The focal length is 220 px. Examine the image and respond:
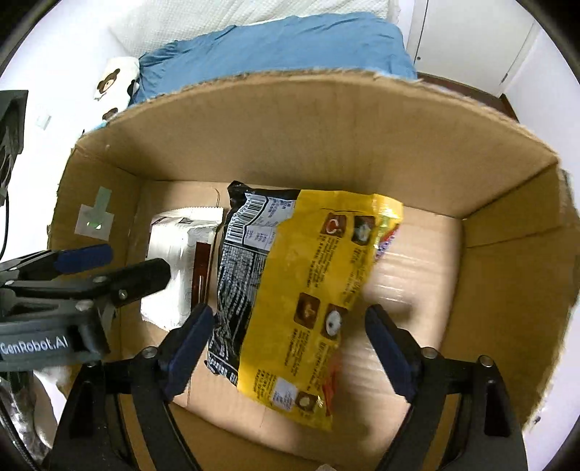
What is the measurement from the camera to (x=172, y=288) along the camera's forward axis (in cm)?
13.7

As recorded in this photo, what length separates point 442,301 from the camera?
0.111 m

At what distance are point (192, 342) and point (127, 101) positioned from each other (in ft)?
3.908

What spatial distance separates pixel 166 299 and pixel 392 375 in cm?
14.3

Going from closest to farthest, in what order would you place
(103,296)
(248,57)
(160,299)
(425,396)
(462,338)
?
(425,396) < (103,296) < (462,338) < (160,299) < (248,57)

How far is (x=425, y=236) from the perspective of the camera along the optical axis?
0.116 meters

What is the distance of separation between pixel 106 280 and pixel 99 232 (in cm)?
15.0

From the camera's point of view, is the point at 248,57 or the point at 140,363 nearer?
the point at 140,363

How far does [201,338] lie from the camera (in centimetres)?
8.7

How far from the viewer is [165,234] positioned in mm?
139

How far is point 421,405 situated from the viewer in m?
0.044

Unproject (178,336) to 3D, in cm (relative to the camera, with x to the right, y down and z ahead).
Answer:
(-4.4, 3.6, 7.7)

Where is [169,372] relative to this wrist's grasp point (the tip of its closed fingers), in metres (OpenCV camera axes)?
(-0.042, 0.006, -0.069)

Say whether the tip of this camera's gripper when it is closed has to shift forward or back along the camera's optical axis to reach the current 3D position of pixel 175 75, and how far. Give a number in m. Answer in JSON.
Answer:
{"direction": "forward", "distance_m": 0.563}

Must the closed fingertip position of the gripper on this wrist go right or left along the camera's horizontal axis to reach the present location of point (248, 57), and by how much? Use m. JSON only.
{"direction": "left", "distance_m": 0.150}

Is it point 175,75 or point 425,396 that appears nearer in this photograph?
point 425,396

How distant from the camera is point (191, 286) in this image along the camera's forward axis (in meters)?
0.141

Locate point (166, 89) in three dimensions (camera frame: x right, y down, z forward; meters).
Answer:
(-0.529, -0.694, 0.690)

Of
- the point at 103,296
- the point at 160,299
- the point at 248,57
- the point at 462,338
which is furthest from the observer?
the point at 248,57

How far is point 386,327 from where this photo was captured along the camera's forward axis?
84mm

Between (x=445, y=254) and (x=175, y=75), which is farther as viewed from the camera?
(x=175, y=75)

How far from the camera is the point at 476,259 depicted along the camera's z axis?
9.6 cm

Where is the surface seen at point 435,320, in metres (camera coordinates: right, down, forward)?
(0.092, 0.045, 0.111)

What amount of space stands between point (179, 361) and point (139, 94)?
4.069ft

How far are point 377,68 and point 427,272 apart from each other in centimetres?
69.4

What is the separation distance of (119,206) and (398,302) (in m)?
0.258

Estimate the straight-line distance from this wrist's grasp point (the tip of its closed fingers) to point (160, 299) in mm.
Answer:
91
